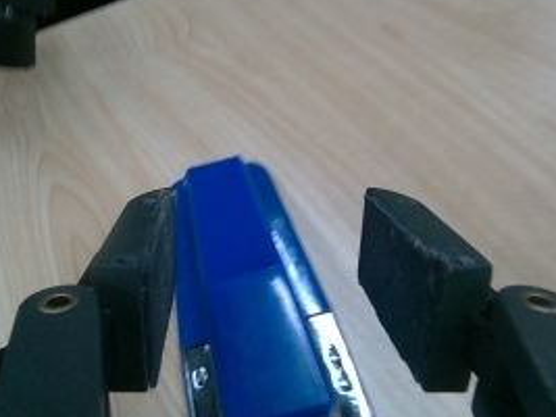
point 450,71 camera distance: 0.264 m
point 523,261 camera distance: 0.186 m
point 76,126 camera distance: 0.256 m
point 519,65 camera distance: 0.263 m
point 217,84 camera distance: 0.271 m
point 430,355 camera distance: 0.078 m
